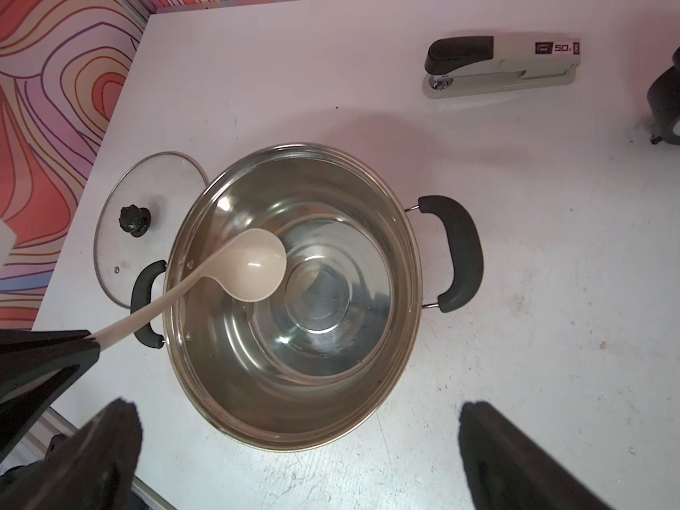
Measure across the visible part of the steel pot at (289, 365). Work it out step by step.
Real size ~ 25.3 cm
Edges: (197, 408), (387, 186)
Apparent size = sqrt((387 - 197)**2 + (408 - 186)**2) = 292 px
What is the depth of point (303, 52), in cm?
52.1
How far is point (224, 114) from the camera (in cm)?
55.1
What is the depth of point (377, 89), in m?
0.455
